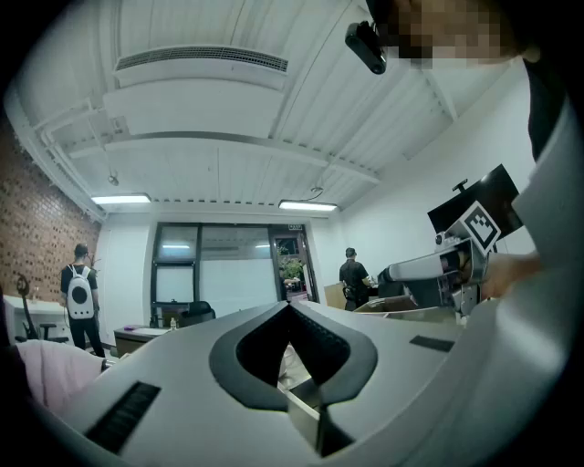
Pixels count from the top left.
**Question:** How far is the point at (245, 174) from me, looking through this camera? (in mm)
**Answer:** 2128mm.

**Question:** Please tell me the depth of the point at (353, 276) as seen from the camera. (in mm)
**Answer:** 2229mm.

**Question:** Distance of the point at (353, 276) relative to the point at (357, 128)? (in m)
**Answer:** 2.325m.

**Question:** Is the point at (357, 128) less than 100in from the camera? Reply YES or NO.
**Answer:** YES.

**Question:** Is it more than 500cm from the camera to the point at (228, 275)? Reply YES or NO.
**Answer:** NO.

